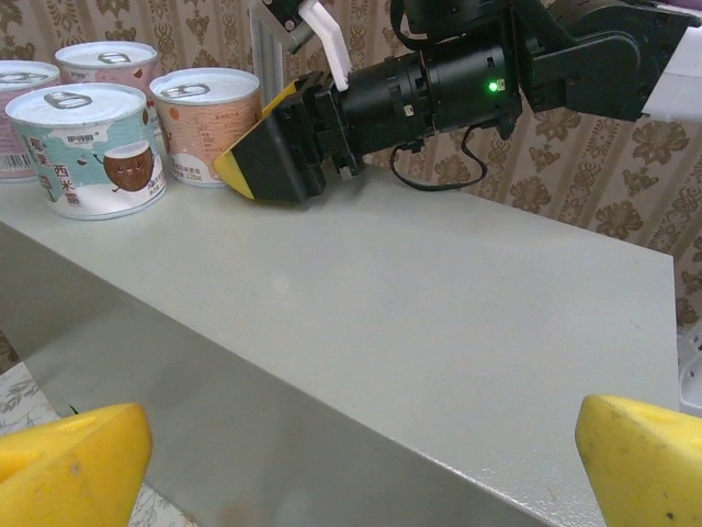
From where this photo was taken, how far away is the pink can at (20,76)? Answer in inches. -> 12
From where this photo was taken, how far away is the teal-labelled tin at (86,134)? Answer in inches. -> 9
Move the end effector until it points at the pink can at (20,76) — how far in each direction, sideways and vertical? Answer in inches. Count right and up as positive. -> -9, 2
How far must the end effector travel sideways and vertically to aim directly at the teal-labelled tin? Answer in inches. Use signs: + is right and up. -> -6, 1
